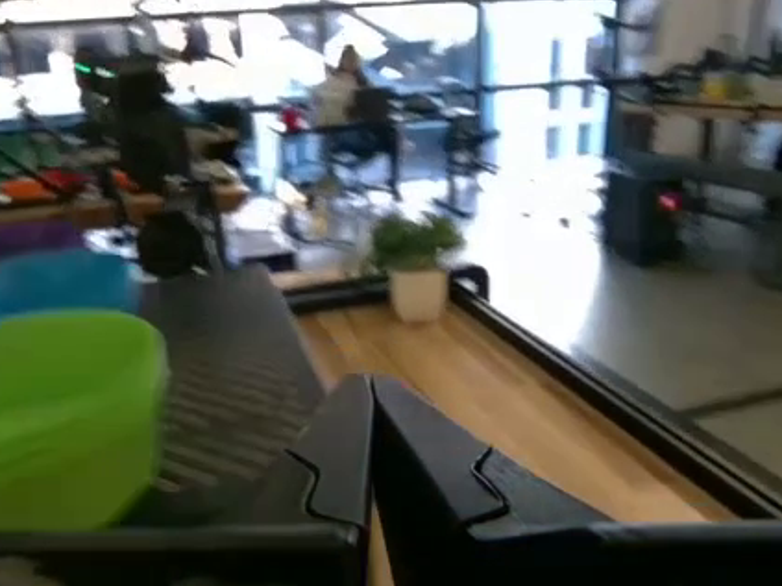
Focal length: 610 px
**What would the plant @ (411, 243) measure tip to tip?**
Around 11.0 cm long.

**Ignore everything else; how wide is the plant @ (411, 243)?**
Roughly 5.6 cm.

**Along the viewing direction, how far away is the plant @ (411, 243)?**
72.3 cm, roughly.

